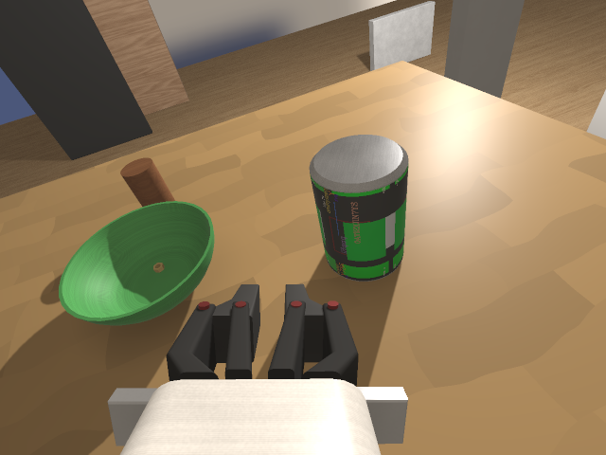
the surface at x=75, y=238 compared to the bowl at x=131, y=260, nearer: The bowl at x=131, y=260.
distance camera to the surface at x=97, y=319: 254 mm.
the nut at x=158, y=267 depth estimate: 342 mm.
camera distance the surface at x=583, y=222 minus the can at x=362, y=205: 72 mm.
farther from viewpoint the surface at x=436, y=393 vs the surface at x=53, y=288: The surface at x=53, y=288.
